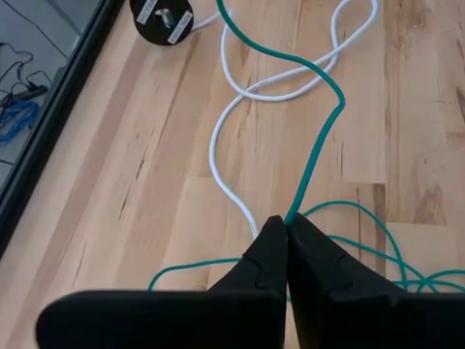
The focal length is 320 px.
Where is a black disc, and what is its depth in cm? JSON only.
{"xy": [163, 15], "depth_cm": 35.3}
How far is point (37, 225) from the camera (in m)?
0.318
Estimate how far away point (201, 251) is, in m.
0.260
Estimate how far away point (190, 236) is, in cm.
26.9
